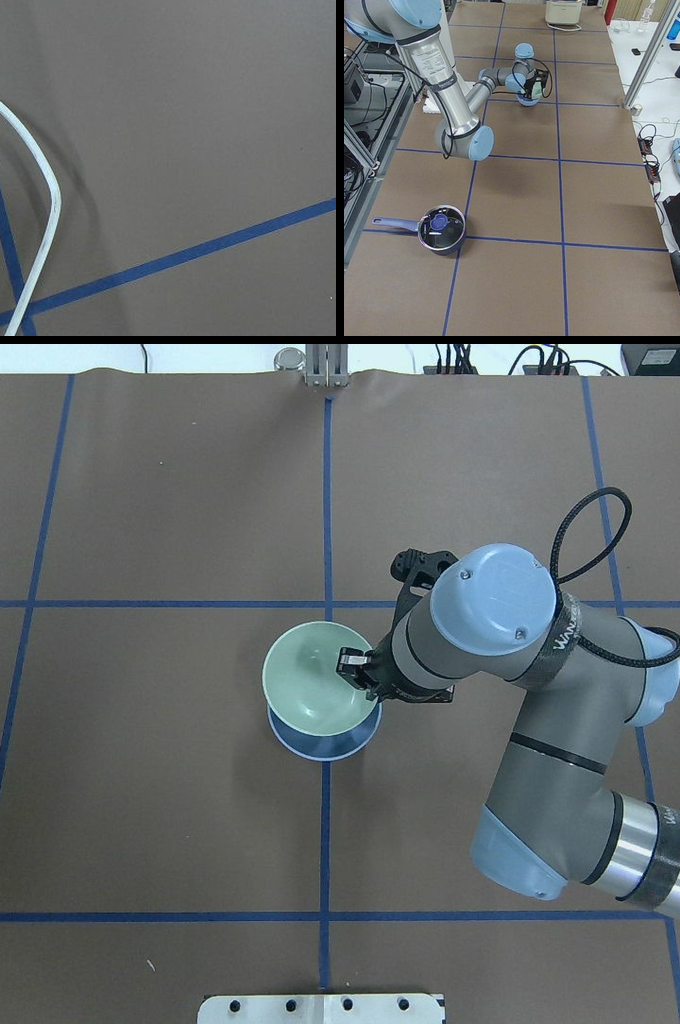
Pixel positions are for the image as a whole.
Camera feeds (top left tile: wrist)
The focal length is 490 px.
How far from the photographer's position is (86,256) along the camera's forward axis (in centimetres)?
42.0

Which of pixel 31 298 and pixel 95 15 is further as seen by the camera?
pixel 95 15

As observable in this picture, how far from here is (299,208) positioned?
421 mm

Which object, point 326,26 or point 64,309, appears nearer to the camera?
point 64,309

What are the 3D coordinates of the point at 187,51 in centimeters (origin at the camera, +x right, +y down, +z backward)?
(1.8, -10.8, -45.1)

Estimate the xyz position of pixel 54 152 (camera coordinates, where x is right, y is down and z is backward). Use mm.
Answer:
(-97, -14, -438)

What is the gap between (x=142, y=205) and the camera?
1.399 ft

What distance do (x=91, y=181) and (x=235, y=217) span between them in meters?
0.13

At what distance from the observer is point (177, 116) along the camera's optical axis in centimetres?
44.0

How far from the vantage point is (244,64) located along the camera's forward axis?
1.465 ft

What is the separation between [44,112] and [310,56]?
0.810 ft

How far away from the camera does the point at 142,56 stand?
17.77 inches

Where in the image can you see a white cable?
[55,202]

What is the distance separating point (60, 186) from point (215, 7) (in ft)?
0.71

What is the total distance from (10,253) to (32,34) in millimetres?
195

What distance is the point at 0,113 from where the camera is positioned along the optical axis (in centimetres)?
44.6

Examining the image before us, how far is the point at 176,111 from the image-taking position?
0.44m
